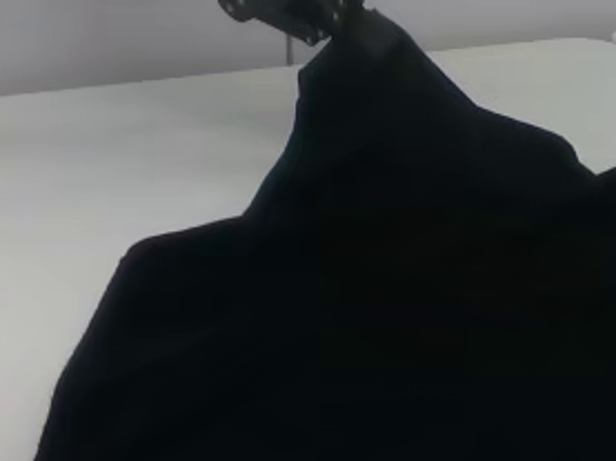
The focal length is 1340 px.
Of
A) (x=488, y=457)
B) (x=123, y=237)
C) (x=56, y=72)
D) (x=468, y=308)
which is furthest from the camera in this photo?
(x=56, y=72)

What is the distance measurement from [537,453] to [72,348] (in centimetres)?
17.8

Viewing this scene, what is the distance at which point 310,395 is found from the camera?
0.45 metres

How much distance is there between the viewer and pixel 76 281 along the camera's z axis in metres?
0.55

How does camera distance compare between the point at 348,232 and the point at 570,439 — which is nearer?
the point at 570,439

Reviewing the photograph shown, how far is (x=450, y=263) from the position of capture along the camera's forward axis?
0.53 m

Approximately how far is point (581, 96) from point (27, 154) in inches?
11.97

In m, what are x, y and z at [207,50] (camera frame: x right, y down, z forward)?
(-0.061, -0.111, 0.838)

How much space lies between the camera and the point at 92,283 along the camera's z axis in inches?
21.58

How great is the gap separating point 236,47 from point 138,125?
0.428ft

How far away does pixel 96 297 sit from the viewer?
0.54 meters

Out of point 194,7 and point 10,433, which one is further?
point 194,7

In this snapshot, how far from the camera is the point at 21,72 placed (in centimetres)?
81.1

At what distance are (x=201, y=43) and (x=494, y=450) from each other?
47.2 centimetres

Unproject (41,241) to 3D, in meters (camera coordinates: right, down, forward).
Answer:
(-0.111, 0.004, 0.591)

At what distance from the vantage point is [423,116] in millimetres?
596

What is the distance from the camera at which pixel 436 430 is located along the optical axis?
43.0 cm

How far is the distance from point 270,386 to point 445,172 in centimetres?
16.9

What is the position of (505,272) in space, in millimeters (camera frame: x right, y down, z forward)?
(77, 17, 527)

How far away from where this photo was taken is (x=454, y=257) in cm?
54.0

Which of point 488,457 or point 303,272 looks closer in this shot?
point 488,457

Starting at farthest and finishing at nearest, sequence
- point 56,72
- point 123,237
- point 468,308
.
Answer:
point 56,72 > point 123,237 > point 468,308
